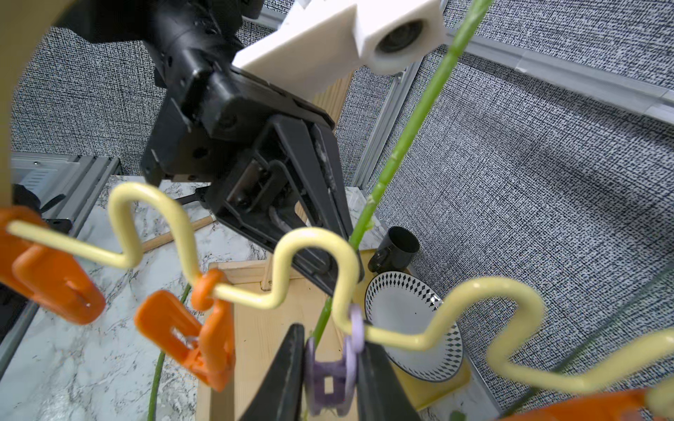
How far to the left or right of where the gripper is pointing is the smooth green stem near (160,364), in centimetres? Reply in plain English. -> The left/right gap between the gripper fingers and the smooth green stem near (160,364) measures 24.6 cm left.
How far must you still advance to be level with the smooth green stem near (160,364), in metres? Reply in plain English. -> Depth-wise, along the approach, the smooth green stem near (160,364) lies in front of the fingers by 0.144 m.
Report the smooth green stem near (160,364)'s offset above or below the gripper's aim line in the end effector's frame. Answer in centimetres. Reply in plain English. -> In the gripper's frame, the vertical correction needed to align with the smooth green stem near (160,364) is 25.7 cm down.
